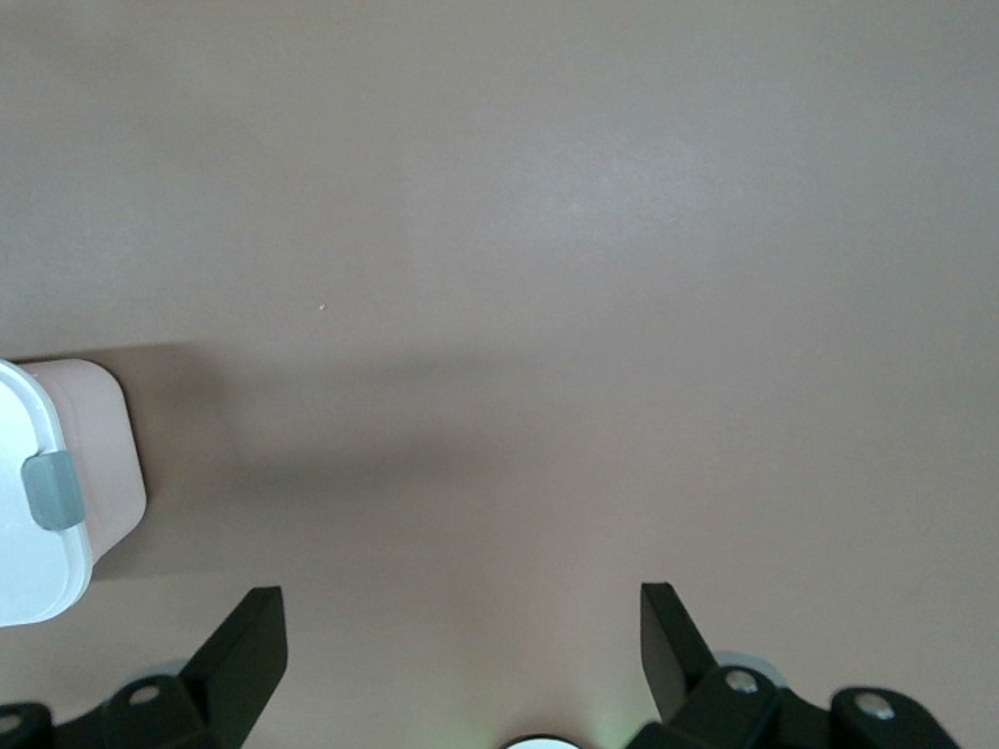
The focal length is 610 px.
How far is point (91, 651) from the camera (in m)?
0.70
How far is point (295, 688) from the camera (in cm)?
70.4
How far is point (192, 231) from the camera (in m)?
0.60
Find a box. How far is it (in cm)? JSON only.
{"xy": [55, 470], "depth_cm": 49.5}
